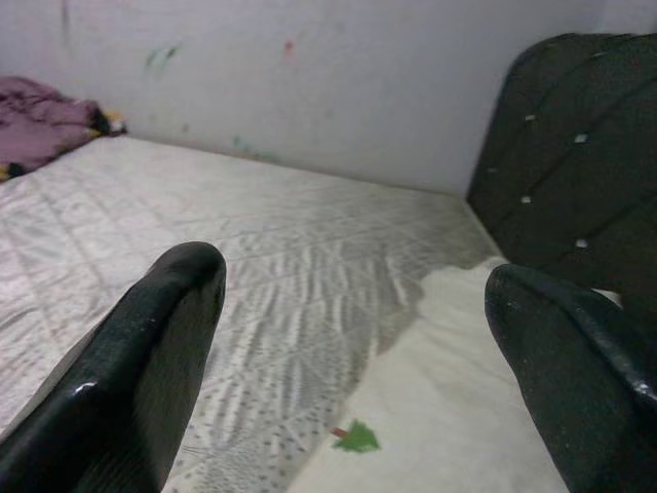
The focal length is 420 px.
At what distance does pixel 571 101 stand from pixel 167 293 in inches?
41.95

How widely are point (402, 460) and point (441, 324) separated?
0.22 meters

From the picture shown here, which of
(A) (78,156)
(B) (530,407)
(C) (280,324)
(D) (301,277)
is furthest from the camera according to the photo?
(A) (78,156)

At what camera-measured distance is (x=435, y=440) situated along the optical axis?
15.46 inches

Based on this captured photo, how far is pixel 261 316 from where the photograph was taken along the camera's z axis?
0.72m

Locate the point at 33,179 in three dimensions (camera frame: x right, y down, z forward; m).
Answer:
(-0.749, -0.166, 1.048)

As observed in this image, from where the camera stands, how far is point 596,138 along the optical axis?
811mm

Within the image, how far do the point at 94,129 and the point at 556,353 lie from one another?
158.5cm

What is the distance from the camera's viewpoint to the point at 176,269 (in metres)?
0.08

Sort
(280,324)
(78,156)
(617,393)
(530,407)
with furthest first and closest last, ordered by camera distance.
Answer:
(78,156), (280,324), (530,407), (617,393)

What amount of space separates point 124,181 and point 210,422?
82.6 centimetres

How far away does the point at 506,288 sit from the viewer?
95 mm

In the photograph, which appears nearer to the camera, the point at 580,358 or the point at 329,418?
the point at 580,358

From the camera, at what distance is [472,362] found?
1.567 ft

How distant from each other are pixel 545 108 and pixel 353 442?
95.2 centimetres

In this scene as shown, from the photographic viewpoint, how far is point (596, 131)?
0.81m

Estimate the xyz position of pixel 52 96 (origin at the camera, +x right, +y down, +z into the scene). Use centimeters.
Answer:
(-93.4, -50.1, 140.0)

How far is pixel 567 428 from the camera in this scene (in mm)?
73

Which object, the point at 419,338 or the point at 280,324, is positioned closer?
the point at 419,338

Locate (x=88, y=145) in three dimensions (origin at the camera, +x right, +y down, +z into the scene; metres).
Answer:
(-0.769, -0.317, 1.322)

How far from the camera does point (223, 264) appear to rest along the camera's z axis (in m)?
0.10

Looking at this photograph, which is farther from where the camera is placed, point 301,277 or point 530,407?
point 301,277
